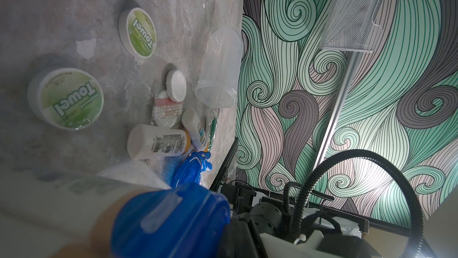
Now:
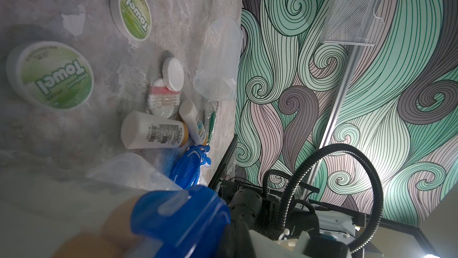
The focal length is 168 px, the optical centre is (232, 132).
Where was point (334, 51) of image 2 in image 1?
[333, 57]
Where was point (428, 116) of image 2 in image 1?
[427, 121]
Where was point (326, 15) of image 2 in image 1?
[326, 21]
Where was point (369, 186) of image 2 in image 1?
[369, 189]
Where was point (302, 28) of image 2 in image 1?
[302, 34]
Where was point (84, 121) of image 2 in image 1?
[94, 136]
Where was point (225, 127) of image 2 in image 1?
[226, 131]
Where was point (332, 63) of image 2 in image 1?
[331, 68]
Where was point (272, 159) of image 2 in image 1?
[273, 162]
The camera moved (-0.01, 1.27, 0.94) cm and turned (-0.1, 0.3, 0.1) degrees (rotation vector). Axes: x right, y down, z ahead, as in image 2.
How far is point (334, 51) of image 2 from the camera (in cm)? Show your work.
Same point in image 1: (333, 57)
Lens distortion: small, but non-square pixels can throw off triangulation
Depth by eye: about 62.7 cm
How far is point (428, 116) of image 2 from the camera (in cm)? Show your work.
Same point in image 1: (427, 121)
Lens distortion: small
Corrected for the turn = (427, 121) rotated by (0.1, -0.3, -0.1) degrees = (425, 120)
Disparity in y = 120 - 116 = 4 px, too small to triangulate
Depth by eye: about 63.9 cm
